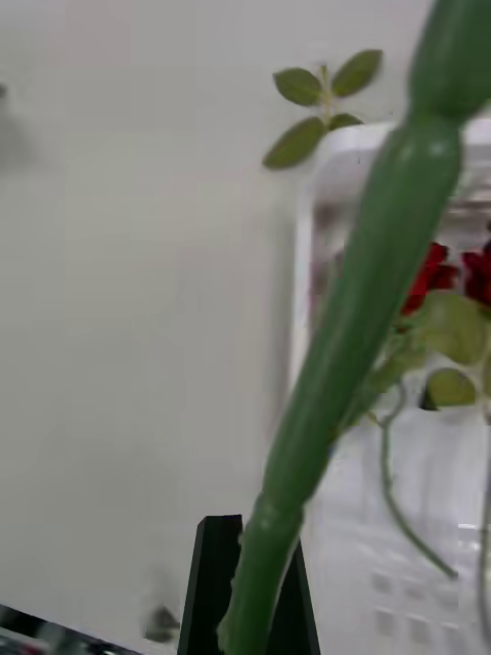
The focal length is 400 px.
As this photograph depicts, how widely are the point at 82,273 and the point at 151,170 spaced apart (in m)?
0.133

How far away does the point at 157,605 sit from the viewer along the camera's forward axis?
1.463 feet

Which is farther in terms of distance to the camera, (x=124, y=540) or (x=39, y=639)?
(x=39, y=639)

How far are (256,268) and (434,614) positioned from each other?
0.355 meters

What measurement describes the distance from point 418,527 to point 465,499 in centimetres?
4.7

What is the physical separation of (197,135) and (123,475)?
36.3 cm

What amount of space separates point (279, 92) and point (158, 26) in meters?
0.144

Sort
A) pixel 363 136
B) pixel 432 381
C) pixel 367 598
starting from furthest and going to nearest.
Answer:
pixel 367 598 → pixel 432 381 → pixel 363 136

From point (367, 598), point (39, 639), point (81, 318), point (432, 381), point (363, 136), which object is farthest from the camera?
point (39, 639)

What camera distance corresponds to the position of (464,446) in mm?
337

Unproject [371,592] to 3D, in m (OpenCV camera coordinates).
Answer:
(0.124, 0.248, 0.375)

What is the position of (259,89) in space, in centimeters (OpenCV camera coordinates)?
(1.7, -21.8, 36.3)

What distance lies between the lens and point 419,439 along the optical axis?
0.346 metres

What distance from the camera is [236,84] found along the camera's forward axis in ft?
1.211

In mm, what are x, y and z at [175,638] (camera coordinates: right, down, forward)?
(-72, 344, 442)

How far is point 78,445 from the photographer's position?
456 mm

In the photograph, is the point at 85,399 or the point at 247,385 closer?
the point at 247,385

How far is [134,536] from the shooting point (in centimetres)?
44.6

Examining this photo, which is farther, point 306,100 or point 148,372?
point 148,372

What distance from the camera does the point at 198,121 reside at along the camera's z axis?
382 mm

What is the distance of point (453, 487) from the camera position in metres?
0.342

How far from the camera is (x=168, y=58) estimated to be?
385mm

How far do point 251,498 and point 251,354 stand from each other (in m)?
0.145
